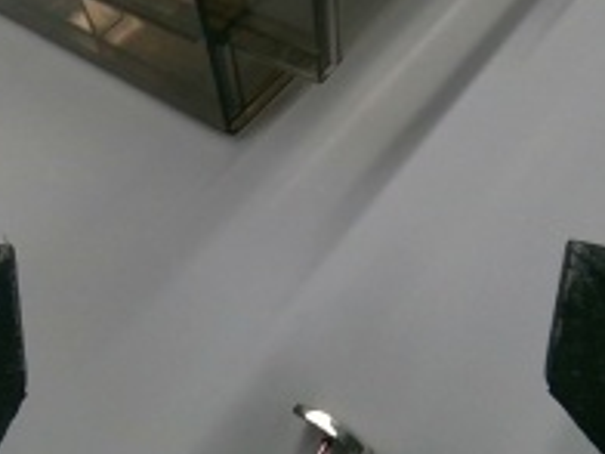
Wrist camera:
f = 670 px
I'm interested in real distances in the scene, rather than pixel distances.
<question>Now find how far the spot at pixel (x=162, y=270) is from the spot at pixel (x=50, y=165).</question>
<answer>Roughly 55 millimeters.</answer>
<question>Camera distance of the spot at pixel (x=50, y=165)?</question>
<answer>Somewhere near 199 millimeters.</answer>
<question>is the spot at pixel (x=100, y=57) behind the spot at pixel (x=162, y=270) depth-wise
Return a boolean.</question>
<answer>true</answer>
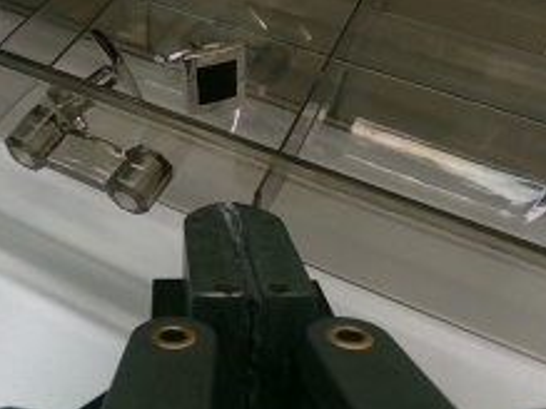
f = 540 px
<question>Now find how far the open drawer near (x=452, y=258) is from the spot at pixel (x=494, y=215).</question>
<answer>Roughly 87 millimeters.</answer>
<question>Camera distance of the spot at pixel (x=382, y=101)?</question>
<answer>Somewhere near 179 millimeters.</answer>
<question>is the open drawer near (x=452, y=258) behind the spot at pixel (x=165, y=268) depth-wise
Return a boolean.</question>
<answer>false</answer>
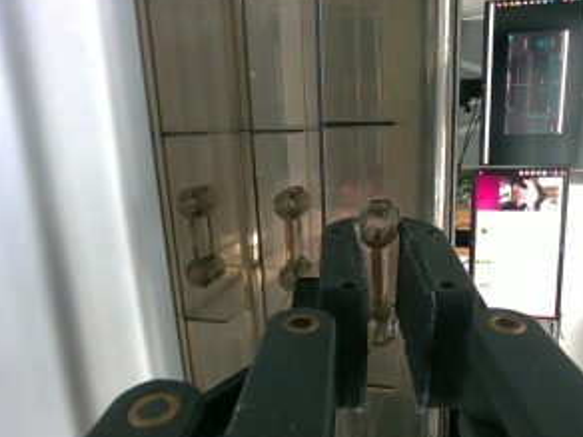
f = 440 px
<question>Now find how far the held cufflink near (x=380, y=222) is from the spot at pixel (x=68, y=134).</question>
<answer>Roughly 90 millimeters.</answer>
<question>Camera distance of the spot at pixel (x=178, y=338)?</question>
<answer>Somewhere near 178 millimeters.</answer>
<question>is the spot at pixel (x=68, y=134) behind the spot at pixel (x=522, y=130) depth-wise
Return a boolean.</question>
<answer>false</answer>
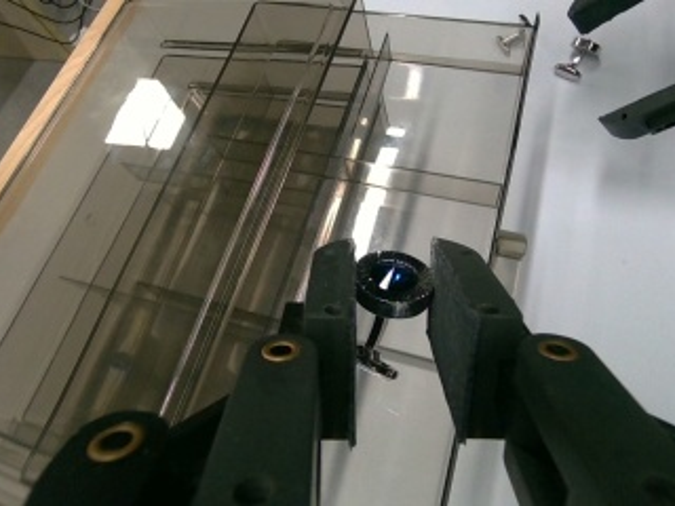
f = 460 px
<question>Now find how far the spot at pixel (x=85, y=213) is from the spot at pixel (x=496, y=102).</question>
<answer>Roughly 251 millimeters.</answer>
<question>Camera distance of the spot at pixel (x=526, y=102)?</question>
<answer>Somewhere near 282 millimeters.</answer>
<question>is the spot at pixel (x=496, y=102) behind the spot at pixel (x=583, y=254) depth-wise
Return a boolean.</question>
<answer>true</answer>
